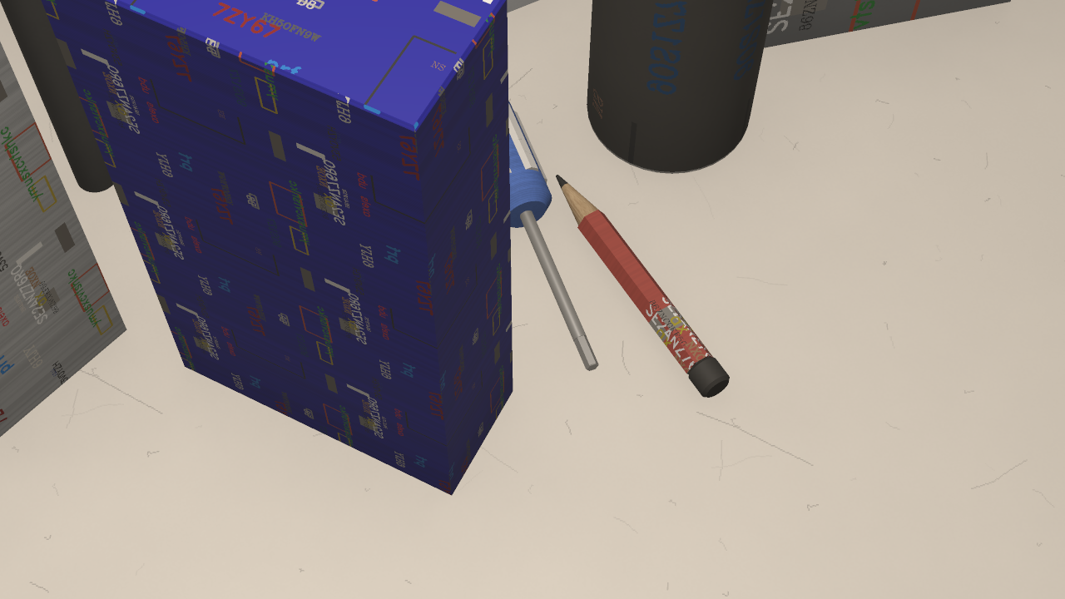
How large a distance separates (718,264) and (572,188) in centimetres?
5.1

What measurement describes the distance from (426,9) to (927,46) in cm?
26.9

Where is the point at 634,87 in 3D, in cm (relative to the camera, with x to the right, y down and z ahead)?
(3.0, -6.3, 47.4)

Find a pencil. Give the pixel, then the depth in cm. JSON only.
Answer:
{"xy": [646, 294], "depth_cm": 47.6}

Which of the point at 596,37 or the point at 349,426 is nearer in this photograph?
the point at 349,426

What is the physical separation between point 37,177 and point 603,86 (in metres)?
0.172

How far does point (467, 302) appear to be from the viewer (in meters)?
0.385

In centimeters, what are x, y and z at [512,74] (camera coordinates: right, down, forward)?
(-0.7, -7.5, 53.0)

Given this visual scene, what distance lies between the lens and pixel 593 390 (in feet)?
1.543

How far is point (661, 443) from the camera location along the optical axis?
46.2 cm

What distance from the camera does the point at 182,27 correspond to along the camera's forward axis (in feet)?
1.034

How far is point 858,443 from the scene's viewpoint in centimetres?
46.2

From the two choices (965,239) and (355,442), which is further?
(965,239)

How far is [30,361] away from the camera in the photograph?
45.0 centimetres

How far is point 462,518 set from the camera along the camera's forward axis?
0.449 meters

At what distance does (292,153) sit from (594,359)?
15.3 centimetres

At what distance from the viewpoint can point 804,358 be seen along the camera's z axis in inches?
18.73

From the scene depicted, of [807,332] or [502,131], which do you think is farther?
[807,332]
